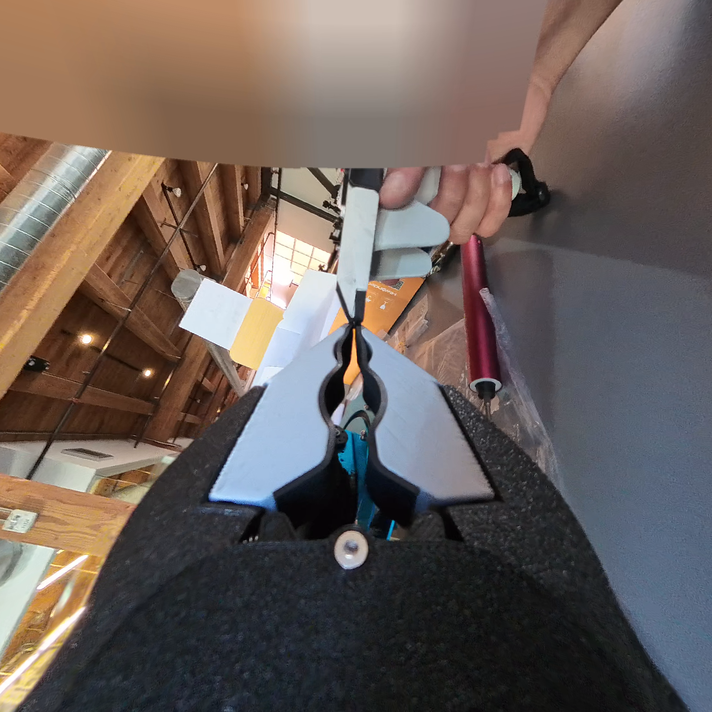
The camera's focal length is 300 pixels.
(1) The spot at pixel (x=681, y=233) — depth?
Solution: Looks like 0.126 metres.
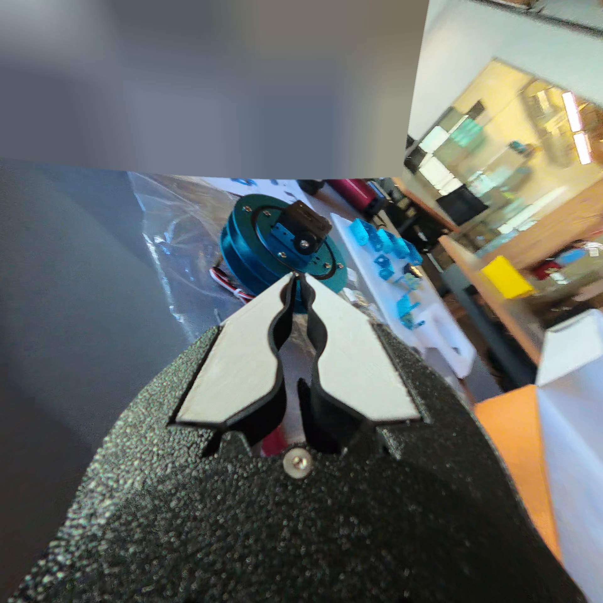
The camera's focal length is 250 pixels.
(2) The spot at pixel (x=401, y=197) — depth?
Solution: Looks like 1.755 metres.
